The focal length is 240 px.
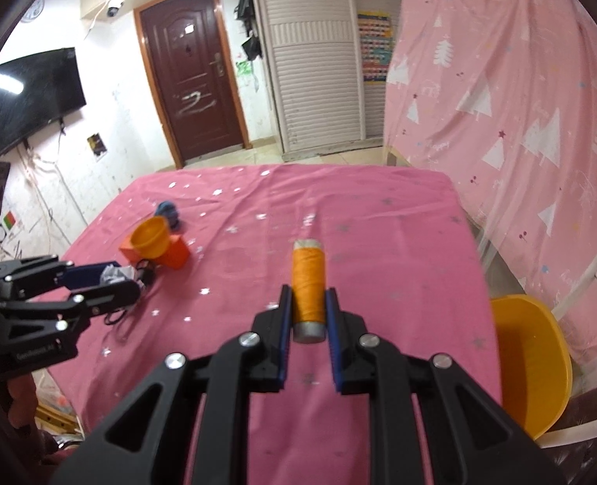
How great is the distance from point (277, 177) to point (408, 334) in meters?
0.246

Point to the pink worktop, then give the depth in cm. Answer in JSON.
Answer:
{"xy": [381, 234], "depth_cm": 21.0}

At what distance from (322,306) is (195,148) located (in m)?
2.782

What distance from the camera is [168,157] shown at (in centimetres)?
235.0

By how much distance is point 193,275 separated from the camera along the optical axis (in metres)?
0.205

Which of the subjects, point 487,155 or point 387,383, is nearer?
point 387,383

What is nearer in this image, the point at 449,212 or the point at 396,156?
the point at 449,212

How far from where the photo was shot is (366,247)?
0.201 m

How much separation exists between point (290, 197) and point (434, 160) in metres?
1.159

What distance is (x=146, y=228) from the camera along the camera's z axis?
0.201 metres

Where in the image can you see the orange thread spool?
[309,288]

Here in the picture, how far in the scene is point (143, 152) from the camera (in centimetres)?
211.5

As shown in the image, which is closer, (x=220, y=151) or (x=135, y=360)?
(x=135, y=360)

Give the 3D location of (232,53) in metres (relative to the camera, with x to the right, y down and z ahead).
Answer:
(-0.672, -1.841, 1.749)

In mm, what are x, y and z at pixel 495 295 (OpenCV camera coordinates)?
(915, 253, 817)

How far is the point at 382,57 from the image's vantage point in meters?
1.548

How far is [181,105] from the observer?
203.3cm

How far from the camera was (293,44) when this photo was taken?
1373 mm

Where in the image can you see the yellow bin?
(531, 363)

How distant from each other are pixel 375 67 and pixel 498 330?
217.2cm
